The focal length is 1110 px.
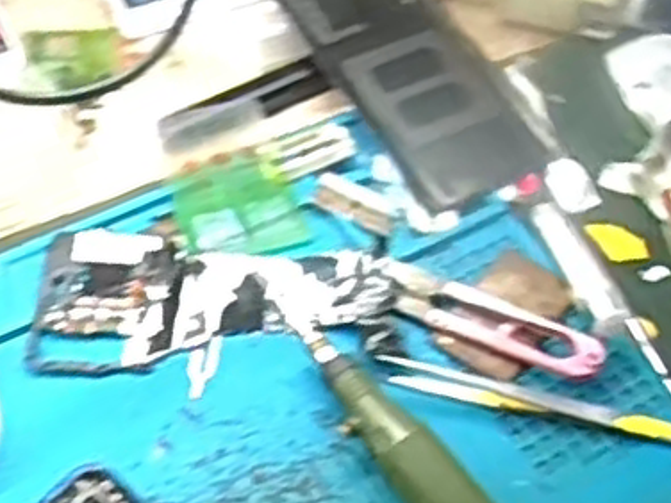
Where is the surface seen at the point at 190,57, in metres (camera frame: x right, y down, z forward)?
(-0.073, -0.097, 0.557)

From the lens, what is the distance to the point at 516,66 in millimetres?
528

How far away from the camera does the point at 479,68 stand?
524mm

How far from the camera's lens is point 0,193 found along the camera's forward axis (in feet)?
1.629

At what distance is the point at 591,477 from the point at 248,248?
6.56 inches

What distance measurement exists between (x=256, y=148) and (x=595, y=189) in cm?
15.5

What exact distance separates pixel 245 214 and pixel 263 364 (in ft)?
0.251

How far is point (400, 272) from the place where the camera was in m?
0.461

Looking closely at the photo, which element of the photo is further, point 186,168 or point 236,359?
point 186,168

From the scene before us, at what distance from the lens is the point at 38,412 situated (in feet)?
1.358

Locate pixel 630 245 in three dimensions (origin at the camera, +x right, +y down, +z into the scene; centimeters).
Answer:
(12.8, -0.3, 48.0)

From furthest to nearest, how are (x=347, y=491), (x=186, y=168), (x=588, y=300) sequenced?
(x=186, y=168) > (x=588, y=300) > (x=347, y=491)

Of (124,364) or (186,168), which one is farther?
(186,168)

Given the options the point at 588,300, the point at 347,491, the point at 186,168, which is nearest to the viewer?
the point at 347,491

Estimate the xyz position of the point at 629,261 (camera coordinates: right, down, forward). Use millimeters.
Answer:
(127, 4, 478)

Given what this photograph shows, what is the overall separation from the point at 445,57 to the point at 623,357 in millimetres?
174

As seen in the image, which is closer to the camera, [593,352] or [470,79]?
[593,352]

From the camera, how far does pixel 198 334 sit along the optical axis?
0.442 metres

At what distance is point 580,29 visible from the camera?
1.812ft

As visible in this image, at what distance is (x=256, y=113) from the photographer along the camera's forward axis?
514 millimetres

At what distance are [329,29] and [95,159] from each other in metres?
0.128

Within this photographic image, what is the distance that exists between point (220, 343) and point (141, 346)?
0.101 ft

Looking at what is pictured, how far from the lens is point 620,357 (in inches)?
17.29
